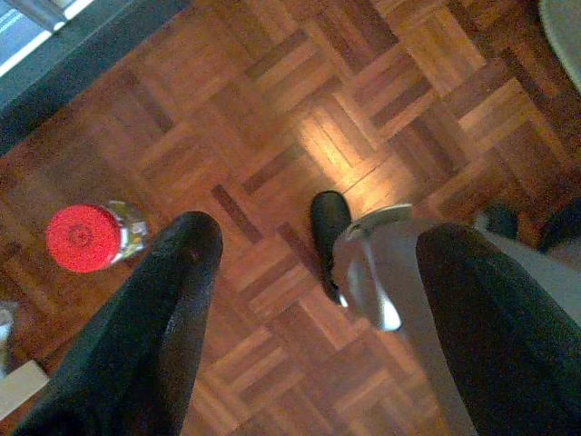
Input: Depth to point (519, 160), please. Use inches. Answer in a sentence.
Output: Its depth is about 26.0 inches.
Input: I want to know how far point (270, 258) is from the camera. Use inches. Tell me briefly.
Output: Estimated at 26.2 inches.
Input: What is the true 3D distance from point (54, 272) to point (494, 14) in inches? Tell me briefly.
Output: Just about 34.9 inches.
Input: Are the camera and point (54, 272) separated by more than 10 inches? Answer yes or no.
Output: Yes.
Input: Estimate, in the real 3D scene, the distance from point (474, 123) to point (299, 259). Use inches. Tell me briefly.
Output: About 15.5 inches.
